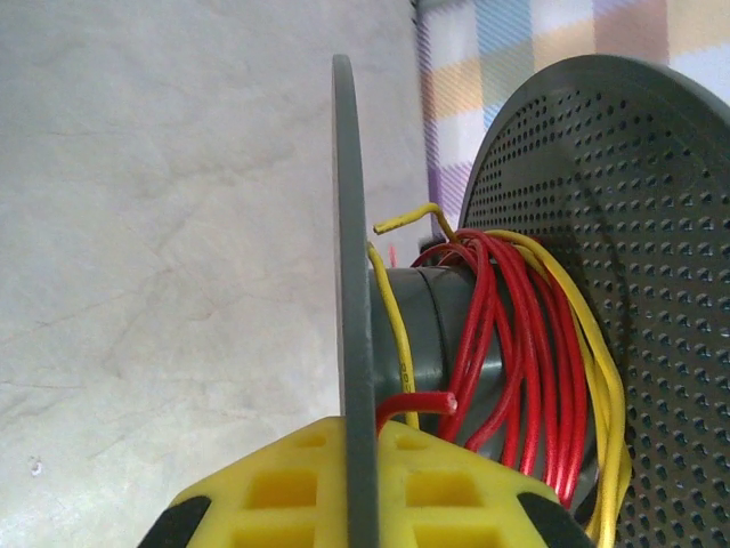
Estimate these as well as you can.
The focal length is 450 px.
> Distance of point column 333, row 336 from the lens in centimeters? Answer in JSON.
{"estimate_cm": 53.6}
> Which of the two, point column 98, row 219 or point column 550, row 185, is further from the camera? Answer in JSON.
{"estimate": "point column 98, row 219"}
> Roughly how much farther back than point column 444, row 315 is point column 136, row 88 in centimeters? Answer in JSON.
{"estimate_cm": 21.9}
